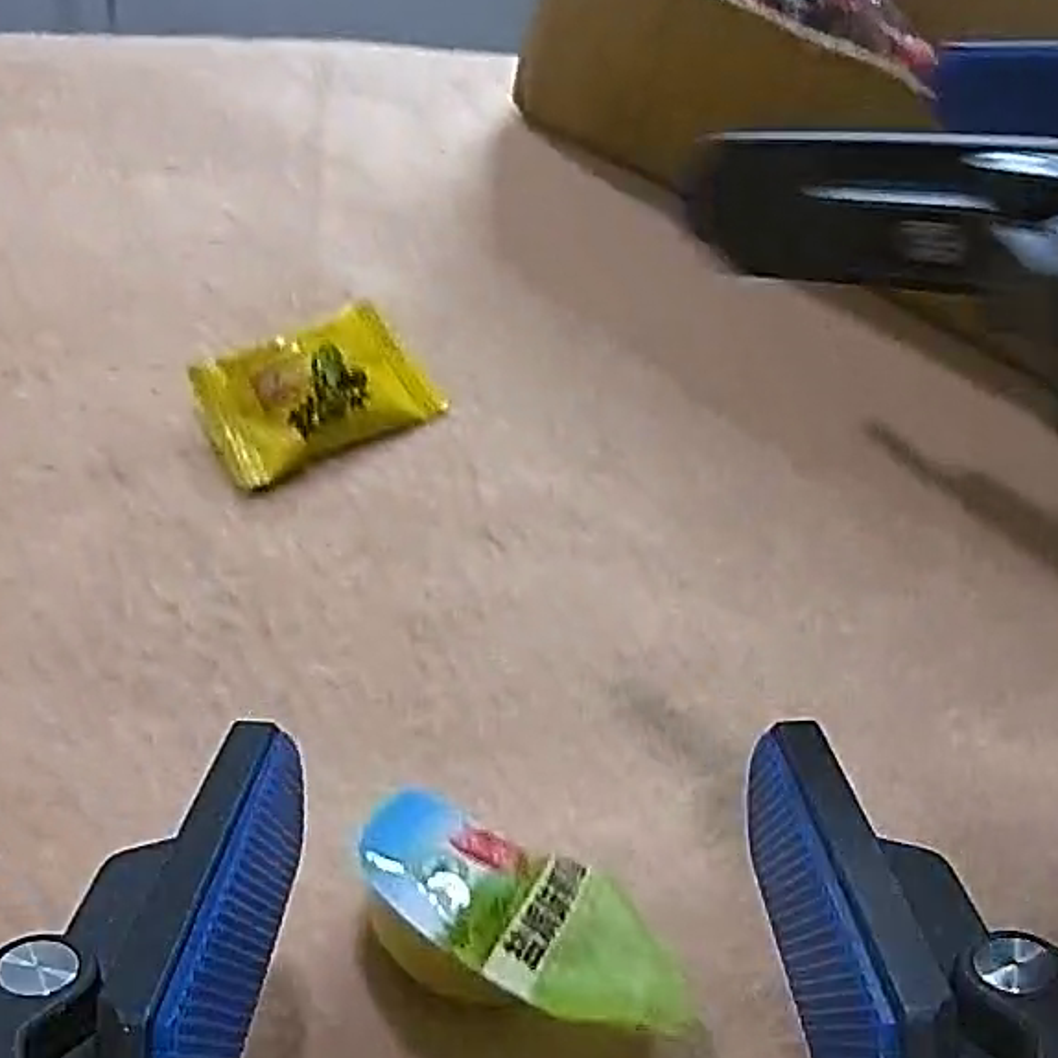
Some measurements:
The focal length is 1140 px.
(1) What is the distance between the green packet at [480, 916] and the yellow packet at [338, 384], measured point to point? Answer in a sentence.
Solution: They're about 11.1cm apart.
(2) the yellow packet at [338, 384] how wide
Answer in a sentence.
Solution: I'd estimate 2.5cm.
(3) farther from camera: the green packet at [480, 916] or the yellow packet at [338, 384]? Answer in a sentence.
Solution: I think the yellow packet.
